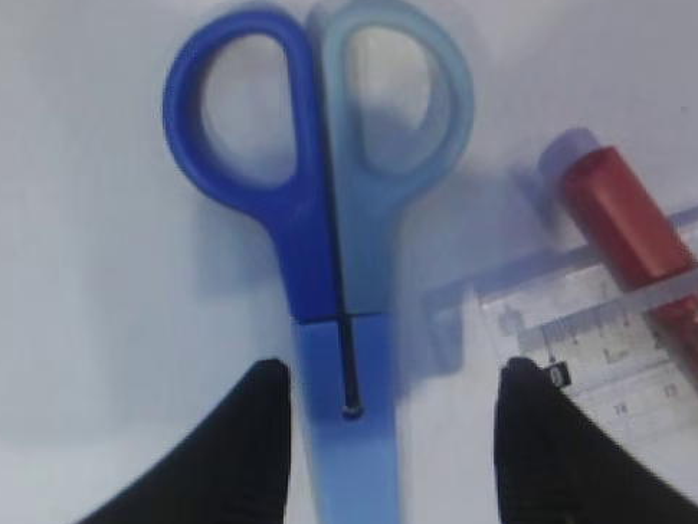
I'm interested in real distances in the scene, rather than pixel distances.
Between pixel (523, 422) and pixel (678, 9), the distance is 8.2cm.
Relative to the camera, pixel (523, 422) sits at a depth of 10.1cm.
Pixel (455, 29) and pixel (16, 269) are 8.8cm apart.
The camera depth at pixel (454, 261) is 13.6cm.
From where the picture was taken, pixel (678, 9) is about 12.7cm away.
